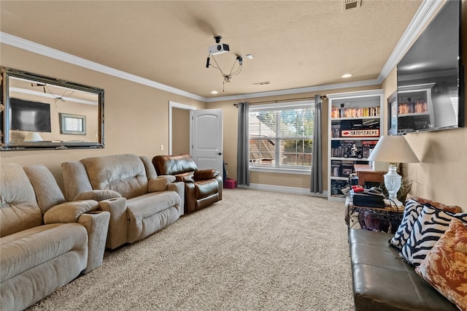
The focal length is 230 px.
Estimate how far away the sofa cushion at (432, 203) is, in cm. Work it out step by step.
Edges: (410, 198), (462, 210)
Physical size ≈ 36.9 cm
Apparent size = √((462 - 410)² + (210 - 198)²) = 53 px
Distance from the camera = focal length · physical size / apparent size = 230 · 36.9 / 53 = 160.1 cm
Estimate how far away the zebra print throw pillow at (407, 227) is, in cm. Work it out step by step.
Edges: (415, 200), (395, 247)
Physical size ≈ 36.4 cm
Apparent size = √((415 - 395)² + (247 - 200)²) = 51 px
Distance from the camera = focal length · physical size / apparent size = 230 · 36.4 / 51 = 164.2 cm
